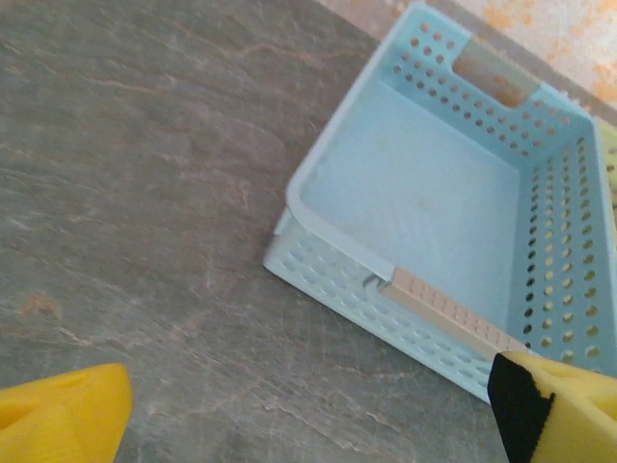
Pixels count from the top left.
From the tips of the fingers, how far is it to the basket at 446,221? around 0.274 meters
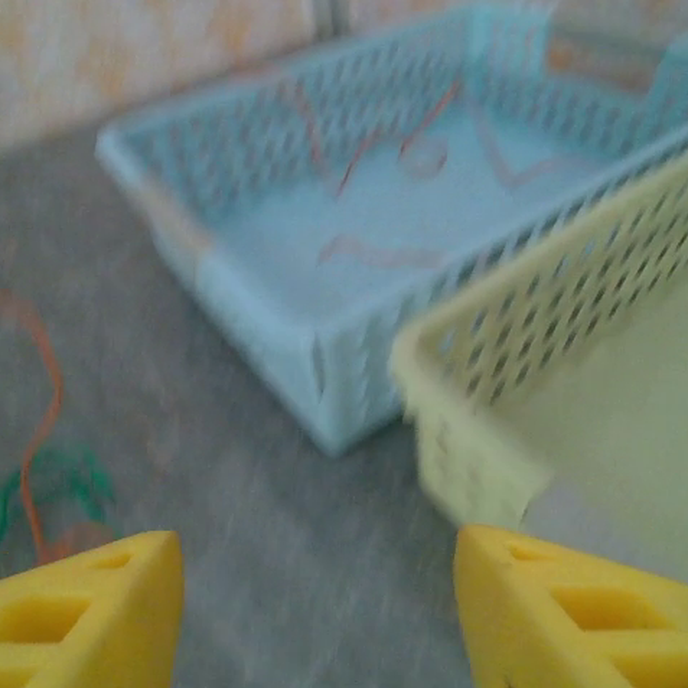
From the tips of the fingers, how far is it to the pale blue perforated plastic basket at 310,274? around 0.245 meters
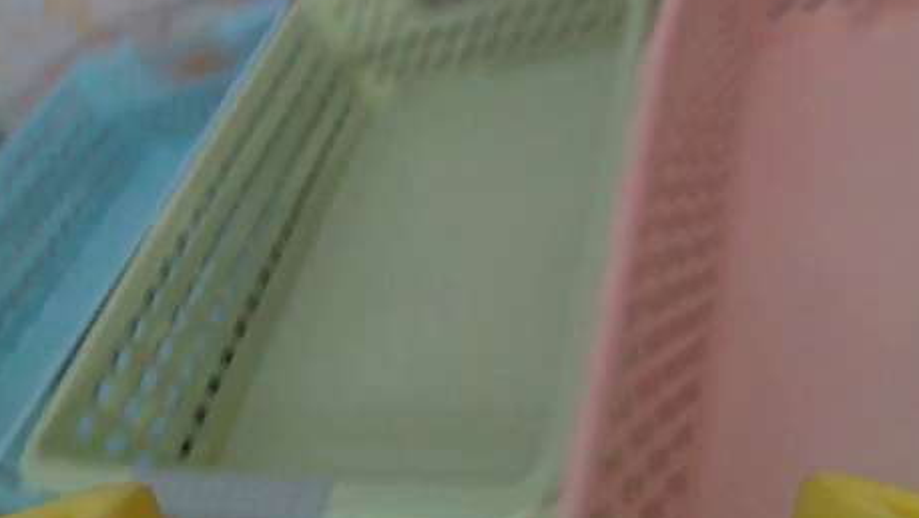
From the tips of the fingers, how far is it to the pale green basket at 334,350? around 0.275 meters
